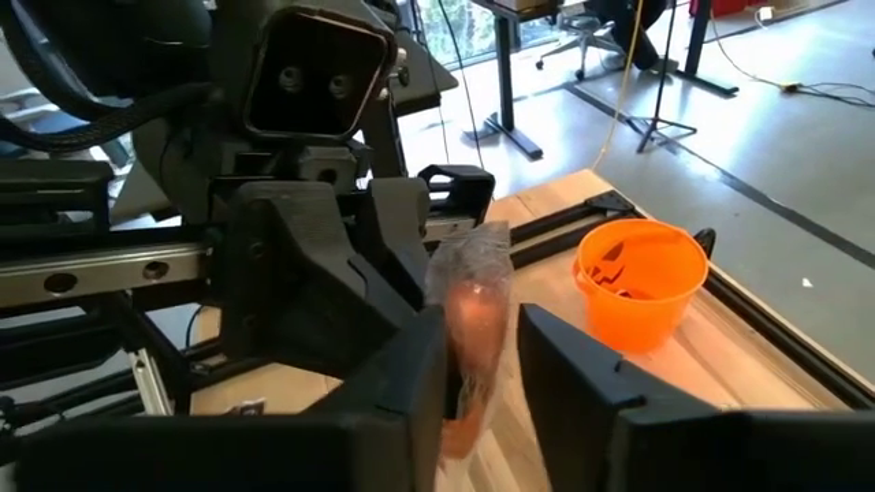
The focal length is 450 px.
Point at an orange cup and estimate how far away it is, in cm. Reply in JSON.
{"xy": [639, 268], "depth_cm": 61.6}
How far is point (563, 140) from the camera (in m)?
2.674
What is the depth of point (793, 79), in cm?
282.0
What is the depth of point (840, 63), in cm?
288.3
